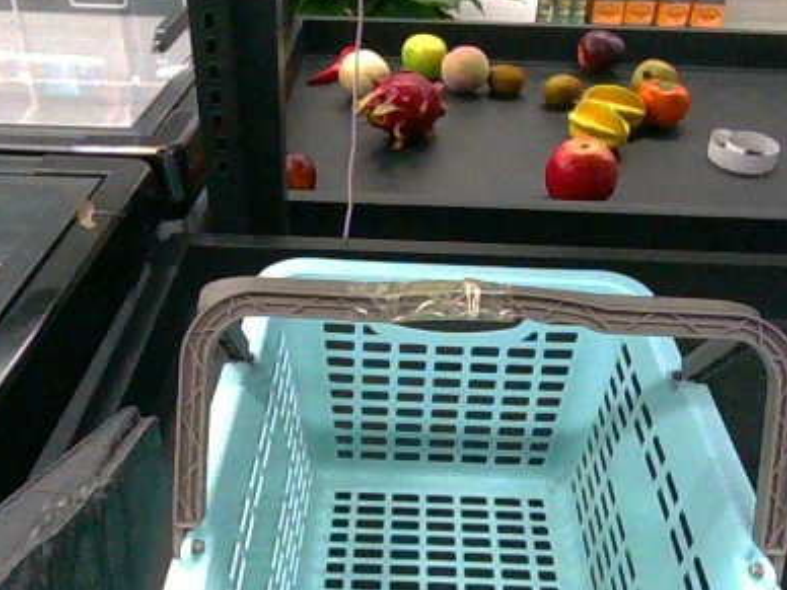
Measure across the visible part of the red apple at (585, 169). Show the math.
Actual size ≈ 9.4 cm
Edge pixels: (546, 169), (617, 169)
Size in pixels = 617 − 546 = 71 px
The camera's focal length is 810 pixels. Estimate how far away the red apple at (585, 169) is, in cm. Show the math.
Distance from the camera = focal length × actual size ÷ size in pixels = 810 × 9.4 ÷ 71 = 107.2 cm
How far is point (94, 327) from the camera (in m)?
0.702
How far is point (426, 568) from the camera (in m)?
0.609
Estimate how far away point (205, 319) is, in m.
0.375
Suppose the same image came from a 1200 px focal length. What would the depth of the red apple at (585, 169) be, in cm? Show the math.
Distance from the camera = focal length × actual size ÷ size in pixels = 1200 × 9.4 ÷ 71 = 158.9 cm
